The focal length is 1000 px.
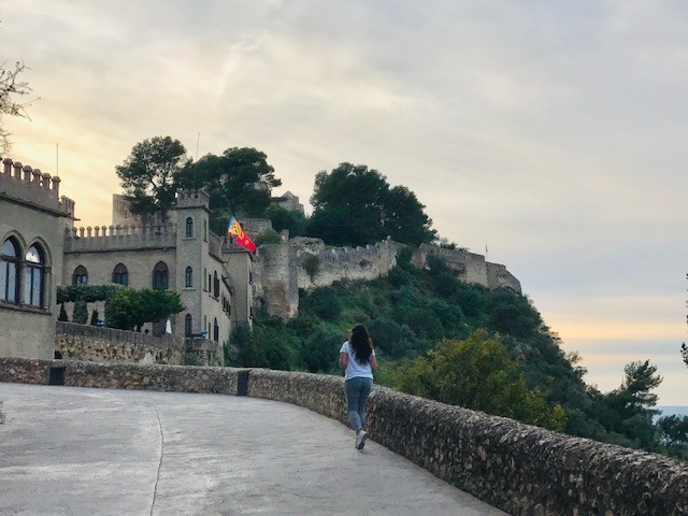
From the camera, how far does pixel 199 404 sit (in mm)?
20688

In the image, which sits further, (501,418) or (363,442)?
(363,442)

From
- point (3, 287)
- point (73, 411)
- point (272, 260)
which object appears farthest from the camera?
point (272, 260)

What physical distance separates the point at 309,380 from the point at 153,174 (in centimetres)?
6152

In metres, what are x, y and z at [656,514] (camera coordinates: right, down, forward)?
(1.97, 1.61, 6.31)

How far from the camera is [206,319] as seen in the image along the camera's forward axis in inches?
2184

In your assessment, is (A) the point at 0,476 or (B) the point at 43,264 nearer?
(A) the point at 0,476

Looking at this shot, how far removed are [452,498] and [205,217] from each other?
48.1m

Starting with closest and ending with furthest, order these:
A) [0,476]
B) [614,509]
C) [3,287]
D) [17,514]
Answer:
[614,509] → [17,514] → [0,476] → [3,287]

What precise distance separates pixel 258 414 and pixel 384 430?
5.19 metres

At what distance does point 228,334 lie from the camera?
61.9m

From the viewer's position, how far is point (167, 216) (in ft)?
250

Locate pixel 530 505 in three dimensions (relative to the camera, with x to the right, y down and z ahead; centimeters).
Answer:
(154, 205, 827)

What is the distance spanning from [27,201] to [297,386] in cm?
1717

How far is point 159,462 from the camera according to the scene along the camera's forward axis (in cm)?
1174

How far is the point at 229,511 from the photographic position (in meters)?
8.95

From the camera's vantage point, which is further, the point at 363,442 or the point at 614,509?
the point at 363,442

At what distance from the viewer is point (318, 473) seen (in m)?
10.9

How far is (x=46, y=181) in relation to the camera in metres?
35.6

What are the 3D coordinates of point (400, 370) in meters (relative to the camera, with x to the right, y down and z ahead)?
(3.31, 6.59, 58.78)

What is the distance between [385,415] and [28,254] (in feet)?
76.6

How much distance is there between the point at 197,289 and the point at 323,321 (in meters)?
21.5

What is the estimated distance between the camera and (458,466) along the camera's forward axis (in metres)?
10.1
